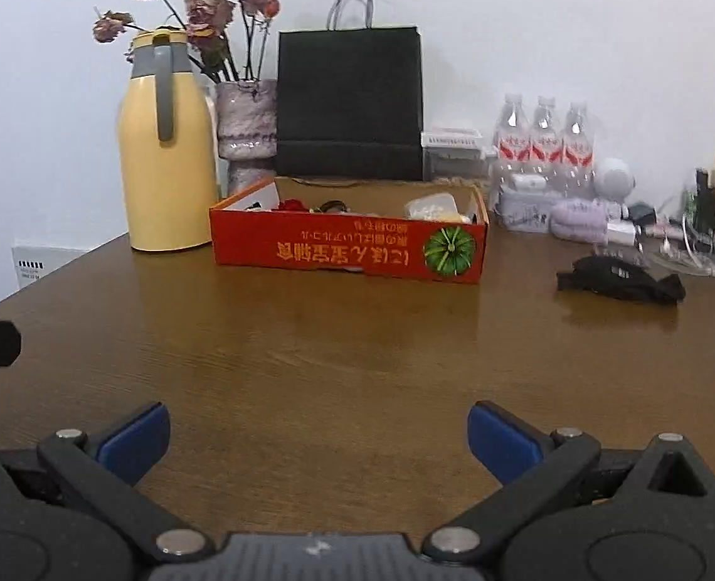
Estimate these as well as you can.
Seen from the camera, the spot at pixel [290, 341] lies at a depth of 402 mm.
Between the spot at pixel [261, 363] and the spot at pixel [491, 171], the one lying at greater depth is the spot at pixel [491, 171].
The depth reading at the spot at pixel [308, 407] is 316 mm.
